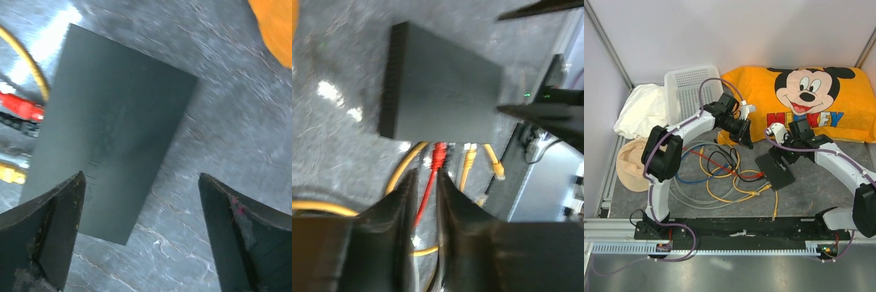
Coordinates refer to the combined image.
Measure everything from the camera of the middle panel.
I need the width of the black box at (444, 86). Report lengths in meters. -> about 0.098 m
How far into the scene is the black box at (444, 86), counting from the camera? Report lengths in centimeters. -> about 24.1 cm
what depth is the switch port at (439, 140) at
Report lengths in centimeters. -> about 25.0 cm
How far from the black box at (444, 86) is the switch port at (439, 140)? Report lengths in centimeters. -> about 5.4 cm
